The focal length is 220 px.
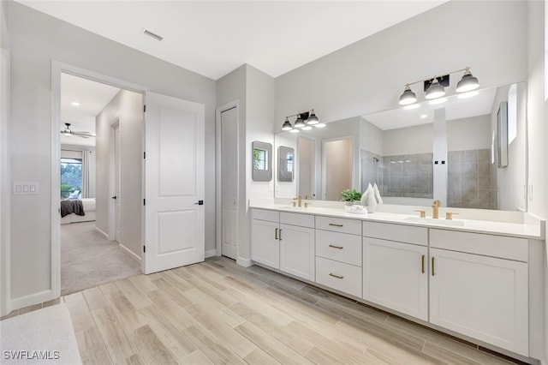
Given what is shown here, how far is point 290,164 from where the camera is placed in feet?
11.3

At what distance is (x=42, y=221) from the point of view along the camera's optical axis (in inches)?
87.5

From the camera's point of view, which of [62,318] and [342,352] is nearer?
[342,352]

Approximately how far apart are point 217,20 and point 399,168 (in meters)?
2.47

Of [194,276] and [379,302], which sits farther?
[194,276]

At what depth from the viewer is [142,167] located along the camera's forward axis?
9.59 ft

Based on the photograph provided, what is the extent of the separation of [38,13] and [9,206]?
1.88 m

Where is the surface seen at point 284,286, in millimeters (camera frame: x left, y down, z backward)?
(-122, 1184, -2559)

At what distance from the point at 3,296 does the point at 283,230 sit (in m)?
2.62

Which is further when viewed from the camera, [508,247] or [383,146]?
[383,146]

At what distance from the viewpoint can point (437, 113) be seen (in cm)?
219

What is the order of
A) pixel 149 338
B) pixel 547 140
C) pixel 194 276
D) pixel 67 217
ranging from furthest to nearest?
pixel 67 217
pixel 194 276
pixel 149 338
pixel 547 140

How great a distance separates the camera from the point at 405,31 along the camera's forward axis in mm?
2326

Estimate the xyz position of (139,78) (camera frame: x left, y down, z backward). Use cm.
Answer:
(173, -135, -291)

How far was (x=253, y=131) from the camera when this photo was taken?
3.29 metres

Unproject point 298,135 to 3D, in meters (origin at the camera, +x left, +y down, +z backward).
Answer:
(-0.37, -0.70, -3.37)

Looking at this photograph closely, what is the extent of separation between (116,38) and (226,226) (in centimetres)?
280

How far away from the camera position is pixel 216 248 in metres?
3.66

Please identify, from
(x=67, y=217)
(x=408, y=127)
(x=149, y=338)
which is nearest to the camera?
(x=149, y=338)

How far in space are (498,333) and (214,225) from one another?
3281 millimetres

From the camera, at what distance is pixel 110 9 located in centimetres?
221

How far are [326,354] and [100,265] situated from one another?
10.8ft

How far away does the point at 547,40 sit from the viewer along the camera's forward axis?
1.37 metres
